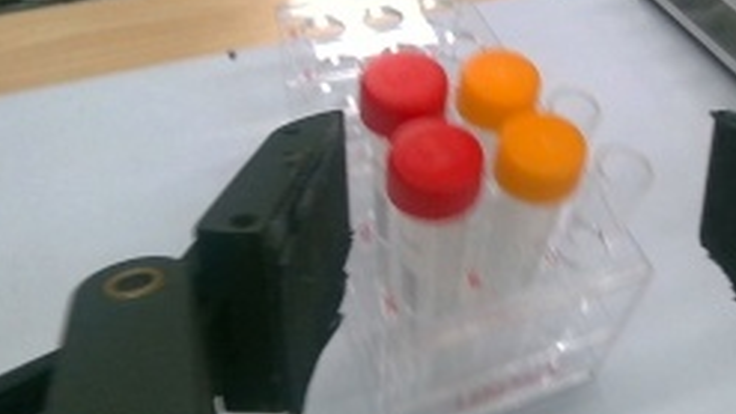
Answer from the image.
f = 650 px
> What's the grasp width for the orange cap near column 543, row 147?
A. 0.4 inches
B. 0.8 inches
B
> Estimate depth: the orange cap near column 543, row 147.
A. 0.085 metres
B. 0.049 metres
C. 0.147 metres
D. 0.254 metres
C
